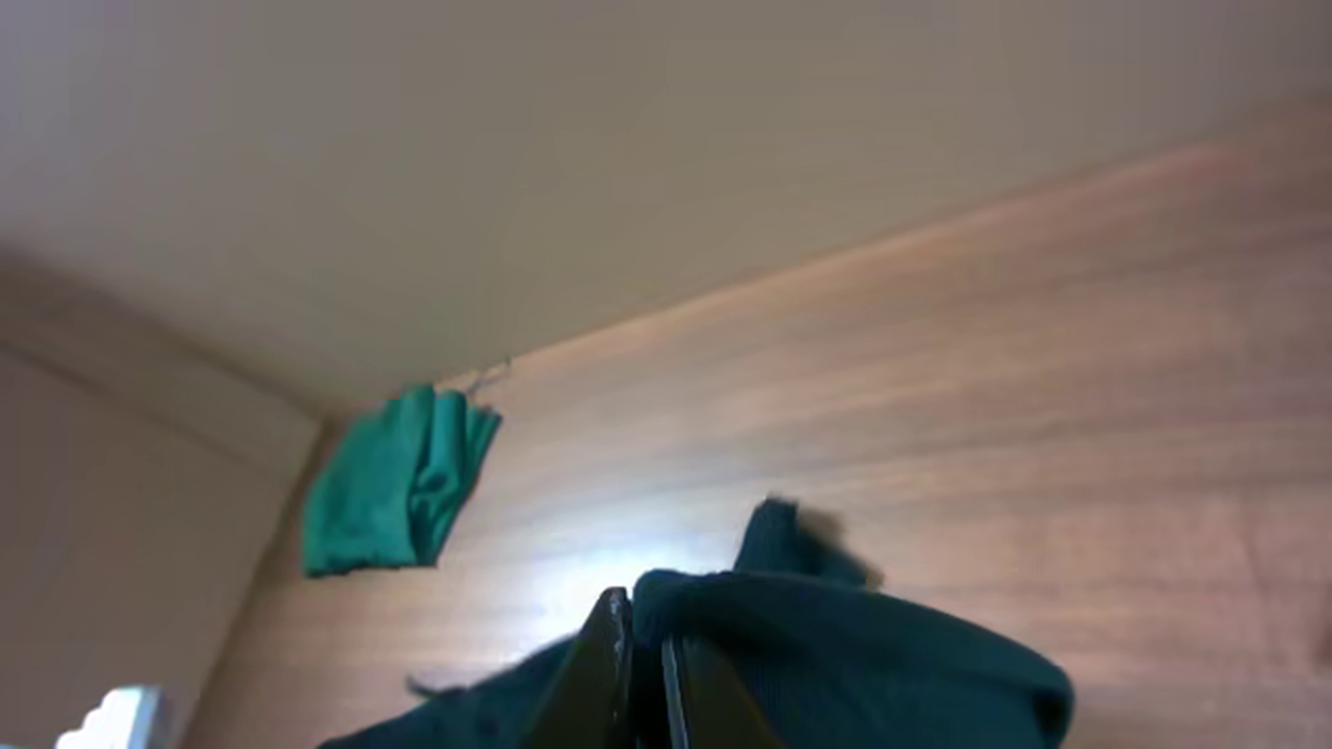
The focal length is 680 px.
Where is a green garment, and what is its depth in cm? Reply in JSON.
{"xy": [396, 481], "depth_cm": 80.1}
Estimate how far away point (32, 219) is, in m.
0.728
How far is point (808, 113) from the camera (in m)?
0.523
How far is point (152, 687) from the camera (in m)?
0.838
